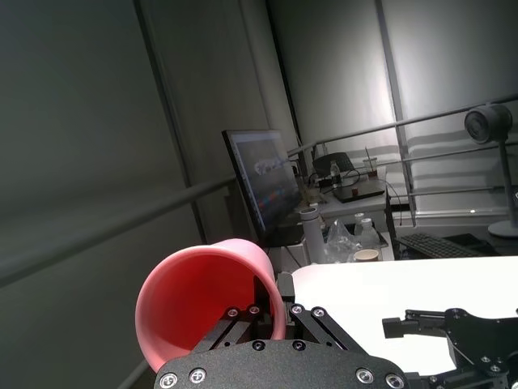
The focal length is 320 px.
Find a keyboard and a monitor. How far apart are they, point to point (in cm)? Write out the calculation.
Keyboard: at (429, 241), depth ≈ 118.8 cm
Monitor: at (263, 185), depth ≈ 112.8 cm
Offset in the image plane ≈ 66.1 cm
Depth offset = 118.8 − 112.8 = 6.0 cm
Total distance = √(offset in the image plane² + depth offset²) = √(66.1² + 6.0²) = 66.4 cm
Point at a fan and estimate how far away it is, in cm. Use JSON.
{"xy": [489, 126], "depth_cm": 214.5}
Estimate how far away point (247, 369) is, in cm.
10.0
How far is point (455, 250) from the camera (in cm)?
106.1
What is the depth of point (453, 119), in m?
2.641
